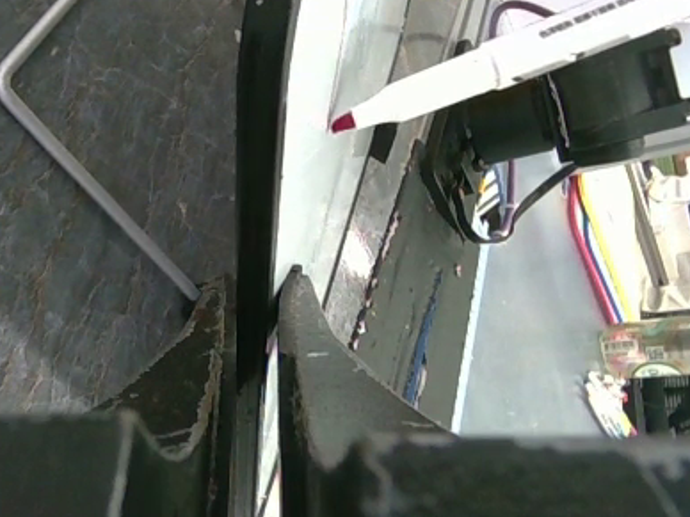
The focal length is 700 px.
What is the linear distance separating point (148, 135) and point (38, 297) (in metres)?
0.078

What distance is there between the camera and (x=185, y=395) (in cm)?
8.4

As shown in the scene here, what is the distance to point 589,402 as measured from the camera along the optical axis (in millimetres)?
793

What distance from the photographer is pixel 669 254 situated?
1.543 meters

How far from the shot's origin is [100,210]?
222 millimetres

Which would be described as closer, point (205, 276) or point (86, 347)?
point (86, 347)

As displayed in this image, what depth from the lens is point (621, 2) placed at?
137 mm

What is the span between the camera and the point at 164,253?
0.809 feet

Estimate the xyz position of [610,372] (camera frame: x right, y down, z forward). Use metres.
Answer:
(0.319, 0.136, 0.896)

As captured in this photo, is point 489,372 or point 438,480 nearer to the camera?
point 438,480

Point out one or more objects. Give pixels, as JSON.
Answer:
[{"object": "bent wire stand", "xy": [70, 157]}]

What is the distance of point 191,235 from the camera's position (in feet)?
0.854

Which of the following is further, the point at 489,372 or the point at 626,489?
the point at 489,372

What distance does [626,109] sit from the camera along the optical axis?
47.3 cm

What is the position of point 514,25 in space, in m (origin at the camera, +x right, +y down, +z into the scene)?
(0.198, -0.275, 0.826)

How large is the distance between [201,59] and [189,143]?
40 millimetres

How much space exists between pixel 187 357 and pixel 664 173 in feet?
5.165

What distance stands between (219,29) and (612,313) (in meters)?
0.819
